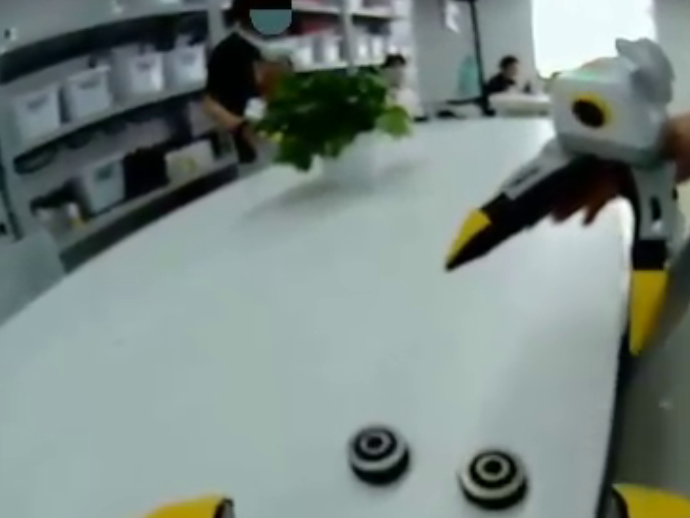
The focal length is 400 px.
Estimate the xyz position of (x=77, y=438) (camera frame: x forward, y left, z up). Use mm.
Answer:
(342, 305, -178)

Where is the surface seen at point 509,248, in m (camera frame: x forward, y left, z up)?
(0.522, -0.224, 0.018)

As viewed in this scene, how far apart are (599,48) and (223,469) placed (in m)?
5.23

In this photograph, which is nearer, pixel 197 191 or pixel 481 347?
pixel 481 347

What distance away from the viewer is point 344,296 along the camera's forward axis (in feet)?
1.61

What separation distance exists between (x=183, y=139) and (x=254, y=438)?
2.77 meters

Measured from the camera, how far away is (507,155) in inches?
41.22

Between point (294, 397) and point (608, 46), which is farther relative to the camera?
point (608, 46)

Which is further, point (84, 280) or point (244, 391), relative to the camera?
point (84, 280)

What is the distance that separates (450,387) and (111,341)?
0.48 meters

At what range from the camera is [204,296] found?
58.0 cm

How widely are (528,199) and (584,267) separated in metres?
0.25

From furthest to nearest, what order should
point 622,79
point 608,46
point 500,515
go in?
point 608,46 > point 500,515 > point 622,79

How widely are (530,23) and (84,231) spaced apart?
16.059 ft

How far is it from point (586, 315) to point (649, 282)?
0.18m

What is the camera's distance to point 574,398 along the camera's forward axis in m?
0.27

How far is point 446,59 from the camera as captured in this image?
4250 millimetres

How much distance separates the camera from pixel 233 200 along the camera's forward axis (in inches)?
43.81

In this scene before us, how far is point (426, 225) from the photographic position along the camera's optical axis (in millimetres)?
651

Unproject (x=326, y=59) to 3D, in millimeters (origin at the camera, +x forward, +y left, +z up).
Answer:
(3174, 210, 1702)

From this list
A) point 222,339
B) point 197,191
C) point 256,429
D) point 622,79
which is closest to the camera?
point 622,79

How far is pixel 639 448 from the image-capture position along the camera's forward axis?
0.738 ft

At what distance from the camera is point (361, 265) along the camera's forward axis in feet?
1.83
